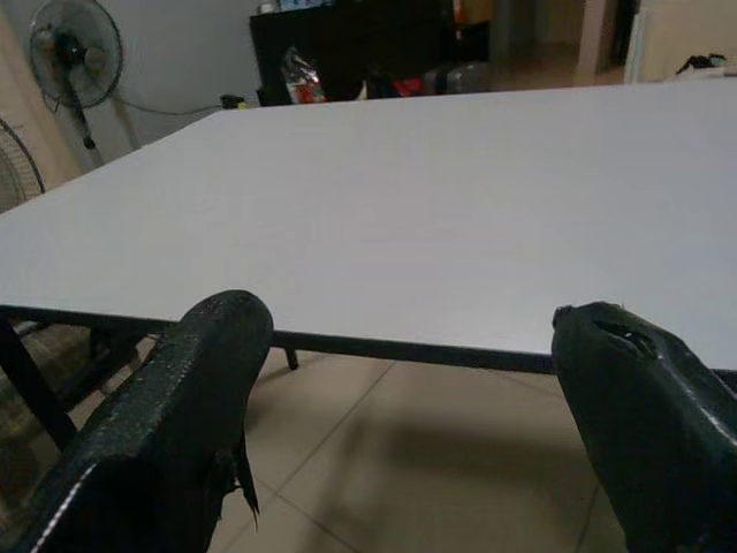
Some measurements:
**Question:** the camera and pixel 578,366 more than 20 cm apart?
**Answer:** Nope.

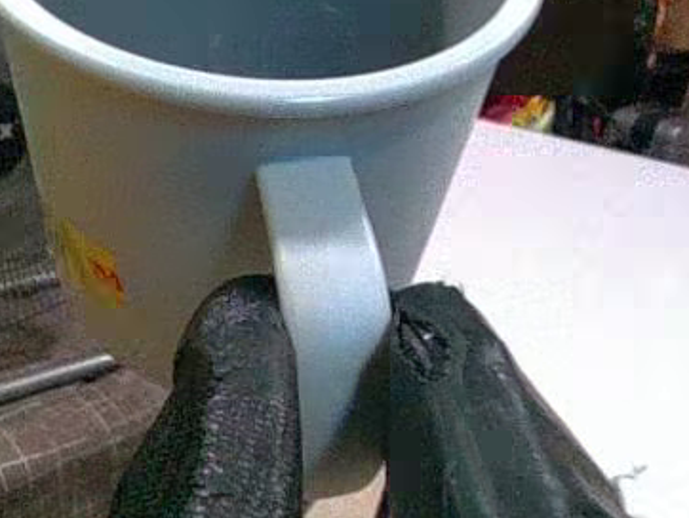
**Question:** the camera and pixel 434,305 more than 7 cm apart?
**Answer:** Yep.

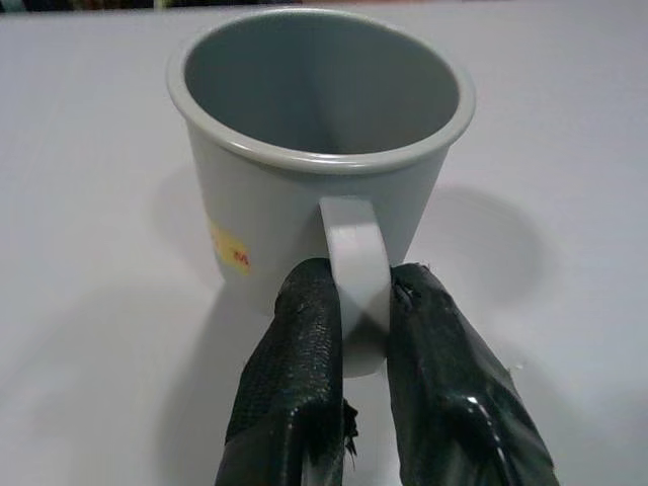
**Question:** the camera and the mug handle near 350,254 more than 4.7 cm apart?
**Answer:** Yep.

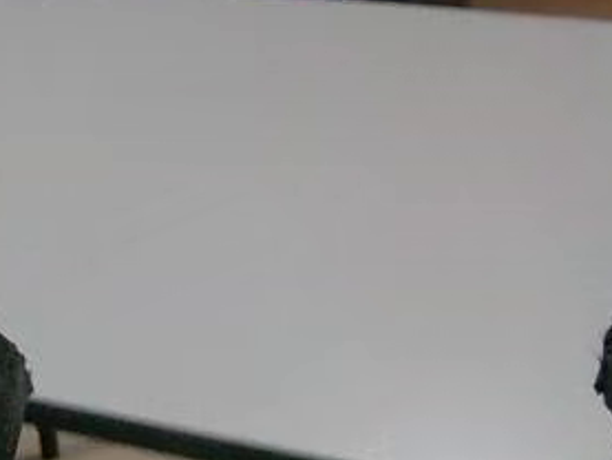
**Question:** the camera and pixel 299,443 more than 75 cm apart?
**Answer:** Nope.

